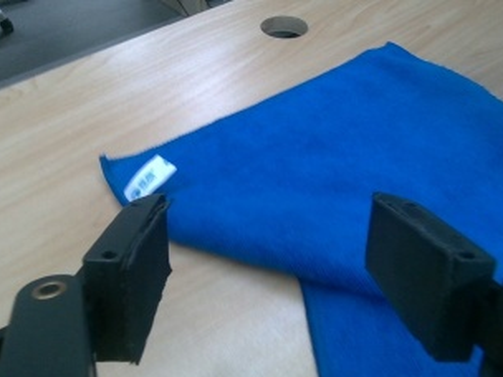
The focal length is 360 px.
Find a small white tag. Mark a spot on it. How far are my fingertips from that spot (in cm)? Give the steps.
Where the fingertips would meet: pixel (263, 218), depth ≈ 11.2 cm
Small white tag: pixel (151, 176), depth ≈ 22.0 cm
Ahead = object depth - fingertip depth = 22.0 - 11.2 = 10.8 cm
Right of the fingertips ≈ -5.8 cm
Down from the fingertips ≈ -2.0 cm
Total distance = sqrt(ahead^2 + right^2 + down^2) = sqrt(10.8^2 + (-5.8)^2 + (-2.0)^2) = 12.4 cm
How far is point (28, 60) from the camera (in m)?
1.405
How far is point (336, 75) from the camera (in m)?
0.313
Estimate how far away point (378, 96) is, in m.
0.292
